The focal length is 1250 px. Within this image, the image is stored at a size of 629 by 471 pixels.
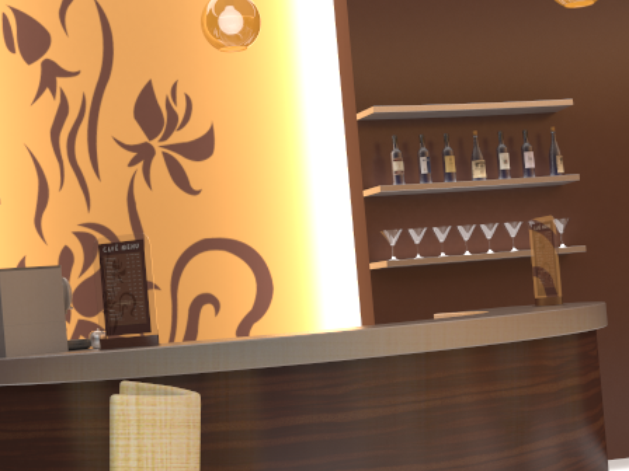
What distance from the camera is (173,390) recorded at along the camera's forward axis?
360 cm

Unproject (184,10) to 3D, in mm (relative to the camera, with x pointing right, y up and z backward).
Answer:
(-780, 1354, -7603)

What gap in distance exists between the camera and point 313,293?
7843 millimetres

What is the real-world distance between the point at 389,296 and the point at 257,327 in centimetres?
92

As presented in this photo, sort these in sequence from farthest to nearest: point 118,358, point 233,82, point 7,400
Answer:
point 233,82 > point 7,400 > point 118,358

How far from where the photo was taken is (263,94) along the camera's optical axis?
780cm

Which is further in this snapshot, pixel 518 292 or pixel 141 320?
pixel 518 292

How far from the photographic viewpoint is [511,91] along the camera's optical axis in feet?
24.7

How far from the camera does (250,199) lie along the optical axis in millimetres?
7694

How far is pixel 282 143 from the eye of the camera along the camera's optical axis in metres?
7.84

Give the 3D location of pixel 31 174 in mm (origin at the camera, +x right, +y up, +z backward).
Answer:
(-1586, 340, -7074)

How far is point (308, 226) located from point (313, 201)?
17cm

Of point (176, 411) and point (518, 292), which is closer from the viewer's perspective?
point (176, 411)

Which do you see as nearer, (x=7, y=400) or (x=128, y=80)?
(x=7, y=400)

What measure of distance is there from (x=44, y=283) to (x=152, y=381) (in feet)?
2.68

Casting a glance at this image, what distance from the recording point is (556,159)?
7.37 m

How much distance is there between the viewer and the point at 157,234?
24.3ft

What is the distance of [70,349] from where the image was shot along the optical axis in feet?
16.2

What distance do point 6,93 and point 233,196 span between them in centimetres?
147

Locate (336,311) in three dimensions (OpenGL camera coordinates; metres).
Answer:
(0.14, -0.49, -7.91)

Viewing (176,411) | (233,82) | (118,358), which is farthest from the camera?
(233,82)

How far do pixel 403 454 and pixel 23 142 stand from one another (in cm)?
361

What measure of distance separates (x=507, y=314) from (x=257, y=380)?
97 centimetres
